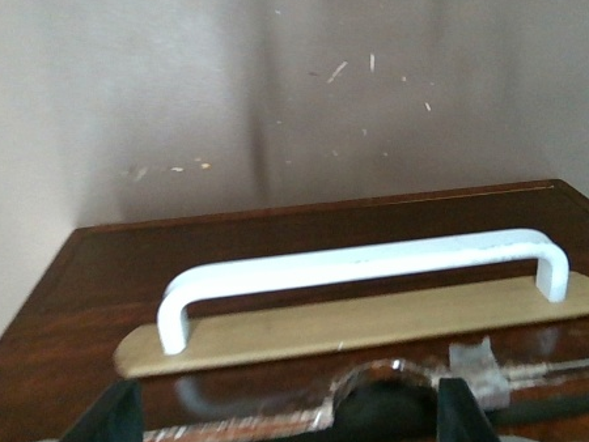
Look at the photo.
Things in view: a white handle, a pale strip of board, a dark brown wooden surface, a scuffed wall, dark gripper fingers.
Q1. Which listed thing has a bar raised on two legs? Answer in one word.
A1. Handle

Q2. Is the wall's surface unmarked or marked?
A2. It is marked, with several small pale chips and scratches.

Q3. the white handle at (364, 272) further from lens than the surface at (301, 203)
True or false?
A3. False.

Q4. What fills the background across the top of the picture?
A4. It is a plain greyish wall with scuffs and chips on it.

